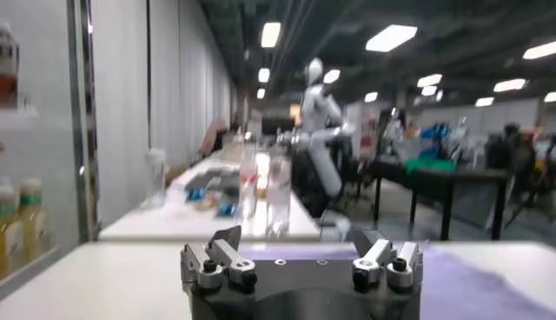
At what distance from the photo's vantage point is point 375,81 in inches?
181.59

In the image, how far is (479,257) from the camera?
1.675 feet

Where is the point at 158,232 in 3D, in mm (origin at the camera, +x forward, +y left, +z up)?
(562, 236, -133)

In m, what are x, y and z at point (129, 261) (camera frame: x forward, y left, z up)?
(0.469, 0.245, -0.159)

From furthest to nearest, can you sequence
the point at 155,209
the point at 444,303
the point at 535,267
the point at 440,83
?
the point at 440,83, the point at 155,209, the point at 535,267, the point at 444,303

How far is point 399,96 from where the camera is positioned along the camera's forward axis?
14.749ft

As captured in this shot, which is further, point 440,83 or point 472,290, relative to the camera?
point 440,83

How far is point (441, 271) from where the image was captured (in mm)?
466

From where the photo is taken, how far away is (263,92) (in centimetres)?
453.8

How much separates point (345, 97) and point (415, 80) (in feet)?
3.576

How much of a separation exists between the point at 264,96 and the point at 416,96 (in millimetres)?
2358

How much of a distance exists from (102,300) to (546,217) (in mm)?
3546

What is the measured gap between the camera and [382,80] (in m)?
4.573

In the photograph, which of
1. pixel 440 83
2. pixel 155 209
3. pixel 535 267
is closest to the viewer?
pixel 535 267

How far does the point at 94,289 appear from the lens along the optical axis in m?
0.402

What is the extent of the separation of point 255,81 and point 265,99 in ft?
1.042

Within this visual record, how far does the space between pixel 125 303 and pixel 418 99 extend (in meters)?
4.807

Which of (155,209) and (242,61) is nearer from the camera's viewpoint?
(155,209)

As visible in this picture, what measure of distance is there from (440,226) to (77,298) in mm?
2636

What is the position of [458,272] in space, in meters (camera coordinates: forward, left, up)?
(0.466, -0.295, -0.177)

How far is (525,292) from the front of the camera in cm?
42.4

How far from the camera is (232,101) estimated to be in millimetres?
4614

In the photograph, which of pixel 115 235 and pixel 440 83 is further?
pixel 440 83
